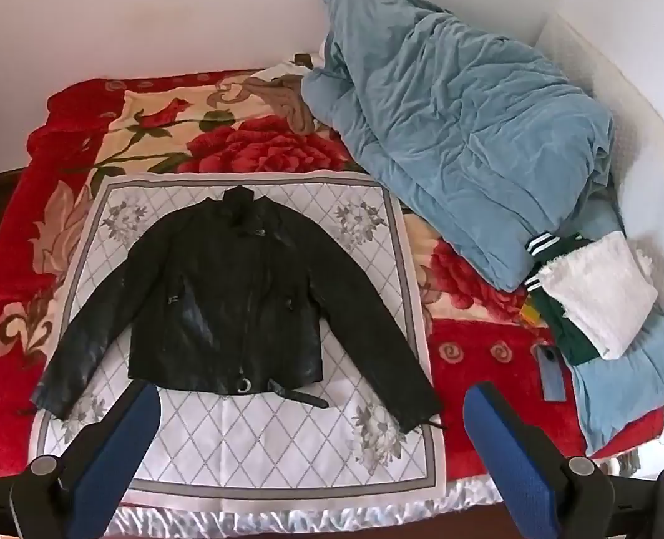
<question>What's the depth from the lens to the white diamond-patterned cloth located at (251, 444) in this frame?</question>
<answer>The depth is 28.8 in.</answer>
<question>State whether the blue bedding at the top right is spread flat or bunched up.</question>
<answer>Bunched up</answer>
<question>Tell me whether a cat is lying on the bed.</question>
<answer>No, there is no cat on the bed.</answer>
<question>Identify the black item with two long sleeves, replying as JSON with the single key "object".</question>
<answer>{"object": "jacket"}</answer>
